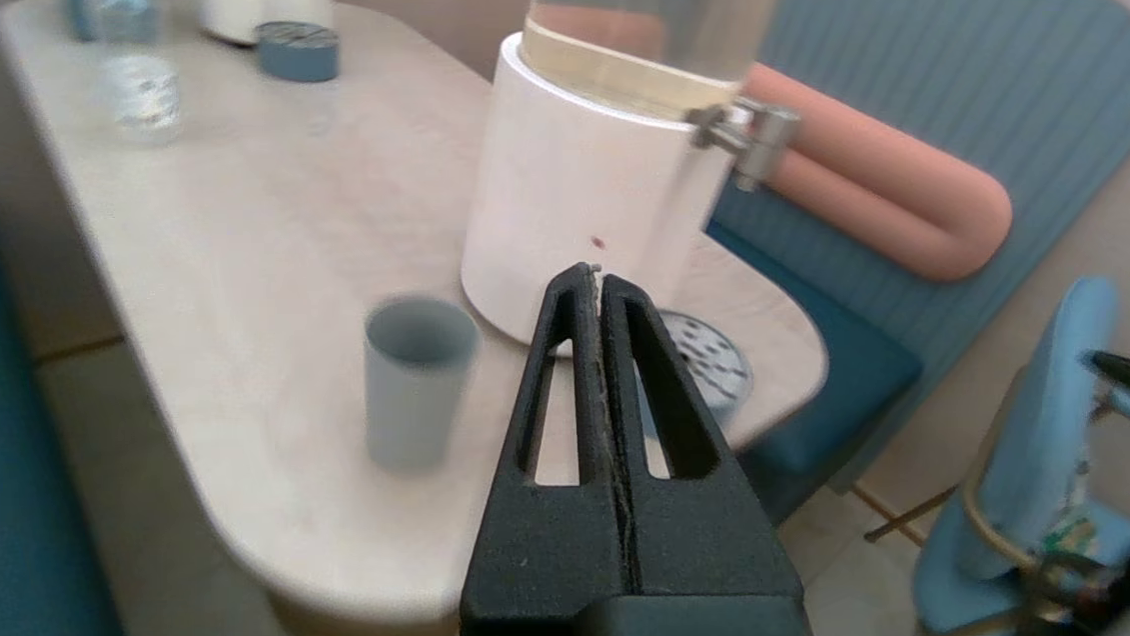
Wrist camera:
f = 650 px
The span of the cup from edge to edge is 3 in.
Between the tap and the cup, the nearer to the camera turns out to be the cup.
